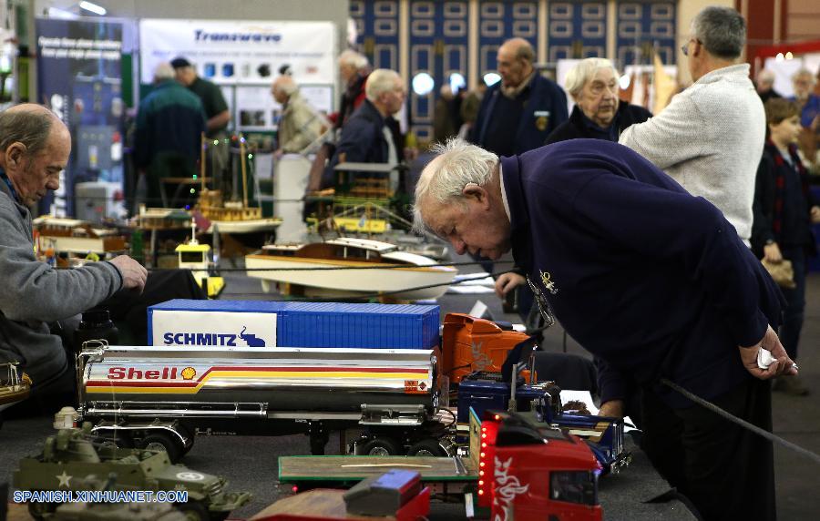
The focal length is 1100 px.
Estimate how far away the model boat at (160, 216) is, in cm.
690.2
